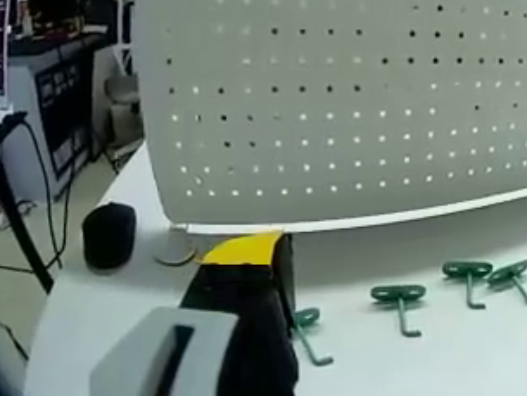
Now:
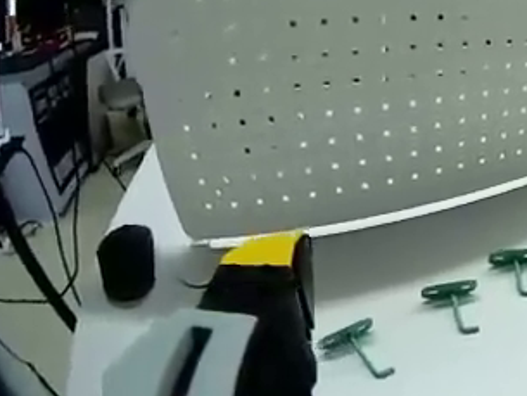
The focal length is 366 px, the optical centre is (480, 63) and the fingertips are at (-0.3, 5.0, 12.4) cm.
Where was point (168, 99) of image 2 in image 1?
[160, 91]
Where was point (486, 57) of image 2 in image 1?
[469, 75]
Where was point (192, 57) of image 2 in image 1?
[185, 55]
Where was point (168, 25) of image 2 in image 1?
[163, 23]
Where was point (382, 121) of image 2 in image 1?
[357, 128]
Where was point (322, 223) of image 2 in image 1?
[291, 220]
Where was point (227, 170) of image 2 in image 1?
[208, 161]
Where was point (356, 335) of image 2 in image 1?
[303, 323]
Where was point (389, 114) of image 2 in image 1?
[365, 122]
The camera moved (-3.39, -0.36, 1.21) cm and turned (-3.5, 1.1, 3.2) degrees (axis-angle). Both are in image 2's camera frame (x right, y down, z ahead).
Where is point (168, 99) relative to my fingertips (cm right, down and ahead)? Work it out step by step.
In image 1: (160, 91)
Lens distortion: too large to triangulate
Depth ≈ 21.2 cm
Right of the camera ≈ -24.9 cm
Down from the camera ≈ 2.8 cm
Offset = (right, down, depth) − fingertips = (-24.9, 2.8, 21.2) − (-0.3, 5.0, 12.4) = (-24.6, -2.2, 8.8) cm
Between the fingers? no
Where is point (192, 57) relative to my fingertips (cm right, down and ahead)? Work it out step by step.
In image 1: (185, 55)
Lens distortion: too large to triangulate
Depth ≈ 21.9 cm
Right of the camera ≈ -22.3 cm
Down from the camera ≈ -0.5 cm
Offset = (right, down, depth) − fingertips = (-22.3, -0.5, 21.9) − (-0.3, 5.0, 12.4) = (-22.0, -5.5, 9.5) cm
Between the fingers? no
